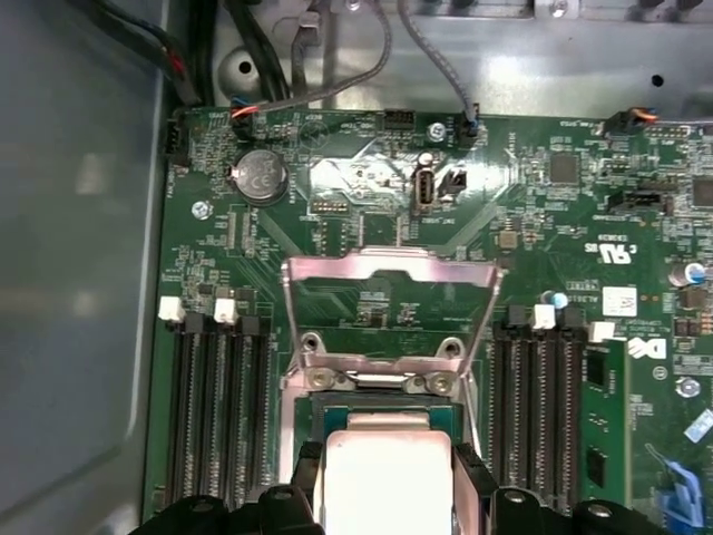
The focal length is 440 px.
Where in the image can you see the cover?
(391, 261)

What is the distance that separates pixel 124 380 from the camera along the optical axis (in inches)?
6.33

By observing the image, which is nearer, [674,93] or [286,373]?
[286,373]

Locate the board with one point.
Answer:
(334,223)

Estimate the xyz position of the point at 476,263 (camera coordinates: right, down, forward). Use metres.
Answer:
(0.048, -0.004, 0.177)

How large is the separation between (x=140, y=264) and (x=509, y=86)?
174mm

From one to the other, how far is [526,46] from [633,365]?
0.477ft

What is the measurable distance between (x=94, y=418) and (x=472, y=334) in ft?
0.450

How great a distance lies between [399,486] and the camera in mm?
148

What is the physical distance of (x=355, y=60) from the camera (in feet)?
0.658

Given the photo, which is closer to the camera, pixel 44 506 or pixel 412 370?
pixel 44 506

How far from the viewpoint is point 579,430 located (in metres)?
0.166

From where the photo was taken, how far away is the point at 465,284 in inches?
6.93

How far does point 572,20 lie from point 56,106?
0.686 feet

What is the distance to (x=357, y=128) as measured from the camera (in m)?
0.182

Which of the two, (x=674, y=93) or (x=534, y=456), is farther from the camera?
(x=674, y=93)

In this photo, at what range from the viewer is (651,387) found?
0.567 feet

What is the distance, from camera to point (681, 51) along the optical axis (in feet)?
0.646

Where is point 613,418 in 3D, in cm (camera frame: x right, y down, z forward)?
(8.6, 4.8, 14.6)
